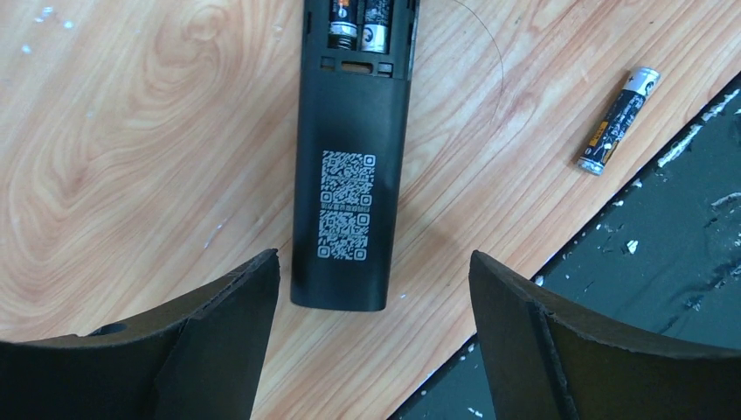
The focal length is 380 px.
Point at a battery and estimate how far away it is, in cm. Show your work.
Pixel: (644, 78)
Edge pixels: (586, 171), (649, 68)
Apparent span = √((649 - 586)² + (171 - 68)²) = 121 px
Physical span ≈ 4.3 cm
Distance from the camera = focal length · physical span / apparent span = 380 · 4.3 / 121 = 13.5 cm
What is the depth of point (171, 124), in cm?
14.4
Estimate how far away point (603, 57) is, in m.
0.144
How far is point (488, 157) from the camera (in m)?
0.153
